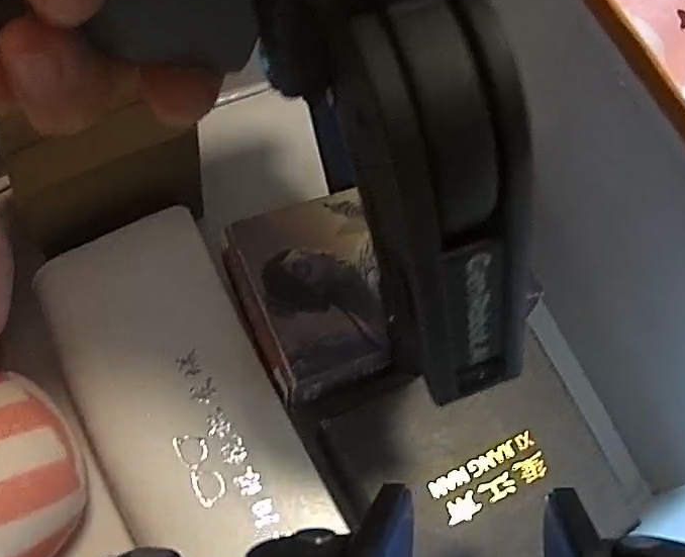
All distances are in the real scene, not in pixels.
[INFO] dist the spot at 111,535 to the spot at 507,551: 0.118 m
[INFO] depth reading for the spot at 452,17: 0.096 m
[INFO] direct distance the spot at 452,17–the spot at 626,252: 0.134 m
